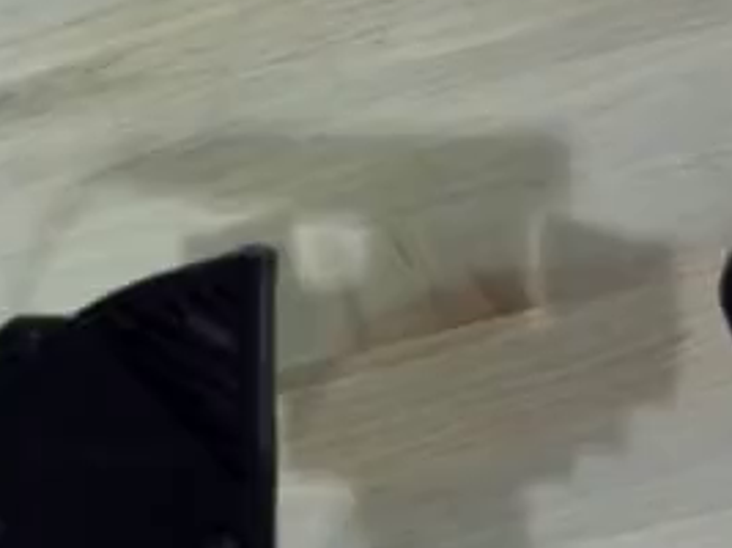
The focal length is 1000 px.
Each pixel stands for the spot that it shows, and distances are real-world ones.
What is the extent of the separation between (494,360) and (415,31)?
5.31 inches

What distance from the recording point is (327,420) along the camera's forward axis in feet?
1.311

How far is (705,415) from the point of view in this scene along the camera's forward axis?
0.407 metres

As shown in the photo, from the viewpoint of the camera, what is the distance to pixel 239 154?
0.398m

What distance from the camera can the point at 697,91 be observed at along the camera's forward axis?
406 mm

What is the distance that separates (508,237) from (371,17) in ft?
0.340

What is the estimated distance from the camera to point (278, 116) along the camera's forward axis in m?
0.398

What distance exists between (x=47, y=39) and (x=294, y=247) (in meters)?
0.132

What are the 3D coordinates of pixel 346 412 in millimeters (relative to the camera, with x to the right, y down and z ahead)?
(-8, 55, 400)

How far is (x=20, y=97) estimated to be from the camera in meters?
0.394

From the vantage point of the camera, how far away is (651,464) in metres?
0.406

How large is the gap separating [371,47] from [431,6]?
2.9 centimetres

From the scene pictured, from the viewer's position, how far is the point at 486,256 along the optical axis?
1.319 ft

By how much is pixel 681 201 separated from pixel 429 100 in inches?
4.20

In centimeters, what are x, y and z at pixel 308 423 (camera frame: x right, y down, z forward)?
(-2.3, 5.9, 39.9)

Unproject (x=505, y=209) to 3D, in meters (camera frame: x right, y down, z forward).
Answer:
(0.055, -0.026, 0.402)

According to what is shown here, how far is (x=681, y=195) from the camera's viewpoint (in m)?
0.406

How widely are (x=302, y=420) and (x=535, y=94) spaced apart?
0.523 feet
